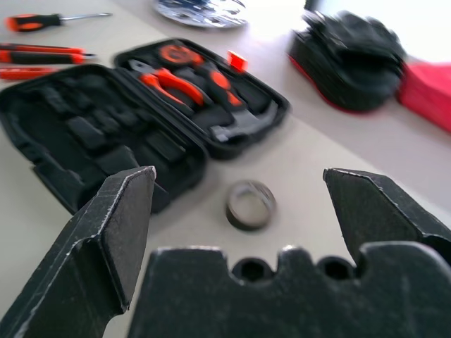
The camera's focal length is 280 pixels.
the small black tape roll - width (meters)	0.049
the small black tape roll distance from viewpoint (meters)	0.263
